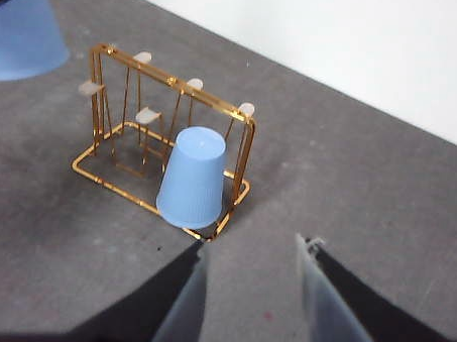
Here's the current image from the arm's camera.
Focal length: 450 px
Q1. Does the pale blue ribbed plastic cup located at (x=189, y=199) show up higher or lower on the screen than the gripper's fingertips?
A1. higher

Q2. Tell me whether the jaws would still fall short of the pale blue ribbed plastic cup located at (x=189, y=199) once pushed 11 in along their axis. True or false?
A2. true

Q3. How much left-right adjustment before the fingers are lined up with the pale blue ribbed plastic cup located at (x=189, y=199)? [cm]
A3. left by 8.3 cm

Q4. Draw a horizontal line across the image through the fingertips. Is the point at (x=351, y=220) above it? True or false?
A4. true

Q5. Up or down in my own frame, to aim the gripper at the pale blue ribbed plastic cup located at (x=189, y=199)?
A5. down

